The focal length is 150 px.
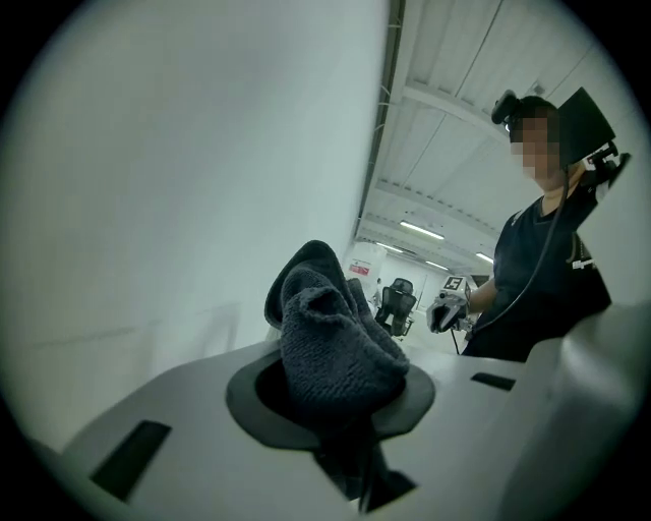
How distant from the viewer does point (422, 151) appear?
1.53 meters

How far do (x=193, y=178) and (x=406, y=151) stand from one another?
237.0 cm

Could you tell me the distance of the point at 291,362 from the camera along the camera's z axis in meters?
0.06

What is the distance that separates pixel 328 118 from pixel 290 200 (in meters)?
0.24

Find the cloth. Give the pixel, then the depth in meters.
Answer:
(336, 340), 0.065 meters

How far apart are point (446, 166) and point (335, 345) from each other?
2.49m

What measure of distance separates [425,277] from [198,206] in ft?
15.88

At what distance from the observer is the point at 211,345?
0.18 metres

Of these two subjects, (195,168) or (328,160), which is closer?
(195,168)

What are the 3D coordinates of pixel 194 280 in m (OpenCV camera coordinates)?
(-0.148, 0.025, 0.140)

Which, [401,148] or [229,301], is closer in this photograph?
[229,301]

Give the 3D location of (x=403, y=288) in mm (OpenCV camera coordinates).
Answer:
(1049, 423, 1961)

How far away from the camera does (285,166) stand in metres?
0.23

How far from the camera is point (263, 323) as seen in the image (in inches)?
13.61

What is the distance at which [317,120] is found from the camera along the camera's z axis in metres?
0.27

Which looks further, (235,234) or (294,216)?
(294,216)

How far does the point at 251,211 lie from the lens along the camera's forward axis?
0.656 ft

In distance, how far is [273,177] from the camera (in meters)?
0.22
